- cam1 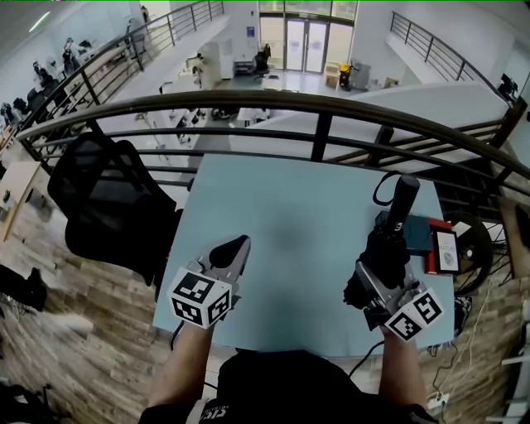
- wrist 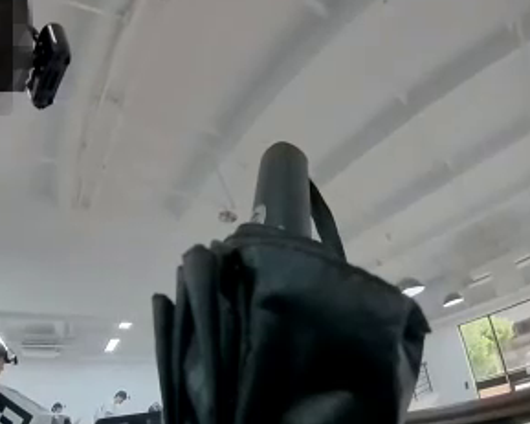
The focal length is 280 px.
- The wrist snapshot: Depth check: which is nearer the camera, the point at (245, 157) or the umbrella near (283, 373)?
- It's the umbrella near (283, 373).
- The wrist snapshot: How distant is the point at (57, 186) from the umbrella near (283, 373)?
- Around 341 centimeters.
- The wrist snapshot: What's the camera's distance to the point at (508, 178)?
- 387 centimeters, roughly.
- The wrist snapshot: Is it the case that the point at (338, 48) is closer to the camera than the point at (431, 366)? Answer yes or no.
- Yes
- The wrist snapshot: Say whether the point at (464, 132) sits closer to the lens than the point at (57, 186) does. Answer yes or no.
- No
